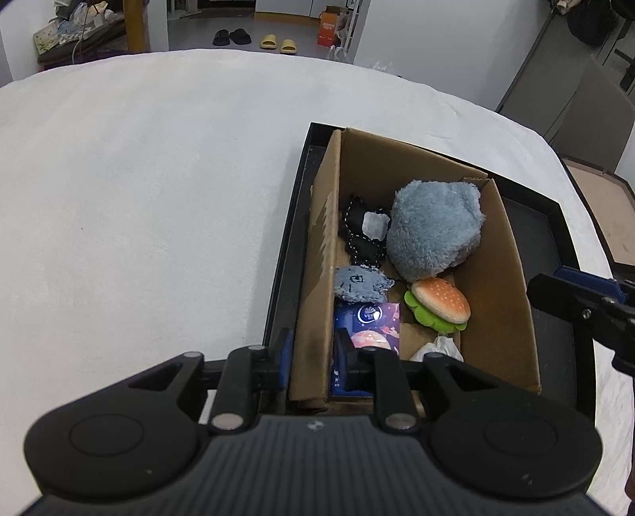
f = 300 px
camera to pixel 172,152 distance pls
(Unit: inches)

11.6 in.

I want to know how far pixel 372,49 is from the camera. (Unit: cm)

108.0 cm.

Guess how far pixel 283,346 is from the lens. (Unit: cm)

About 10.8 cm.

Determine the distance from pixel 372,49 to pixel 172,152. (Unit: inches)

Best guess: 48.6 in.

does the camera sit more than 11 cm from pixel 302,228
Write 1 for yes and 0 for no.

1

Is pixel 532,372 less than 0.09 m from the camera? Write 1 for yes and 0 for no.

0

